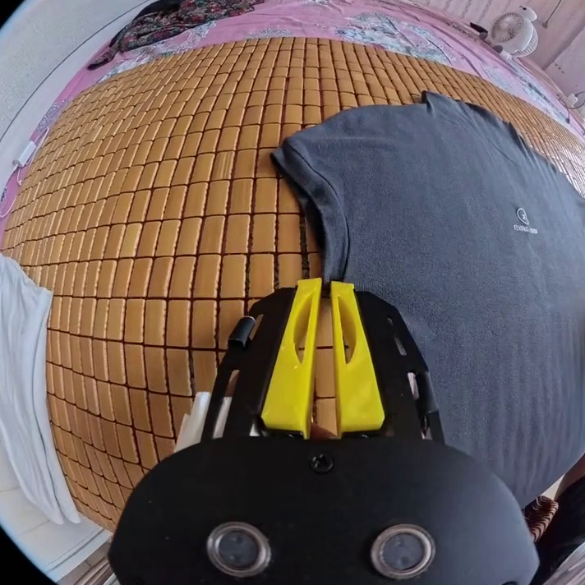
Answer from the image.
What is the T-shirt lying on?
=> It is lying on a tan mat made of many small rectangular tiles, which looks like bamboo.
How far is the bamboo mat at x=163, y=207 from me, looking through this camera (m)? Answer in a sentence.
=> It's about 0.21 m away.
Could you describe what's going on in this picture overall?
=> A black gripper with yellow fingers is positioned by the edge of a dark gray T-shirt spread out on a mat of small tan tiles. Pink patterned fabric, a dark patterned cloth and a white fan are in the background, and some white fabric is at the left edge.
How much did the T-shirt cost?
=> I can't tell the T-shirt's price from the photo.
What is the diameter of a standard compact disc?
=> A standard compact disc is 12 cm in diameter.
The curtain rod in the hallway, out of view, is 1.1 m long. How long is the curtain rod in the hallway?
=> The curtain rod in the hallway is 1.1 m long.
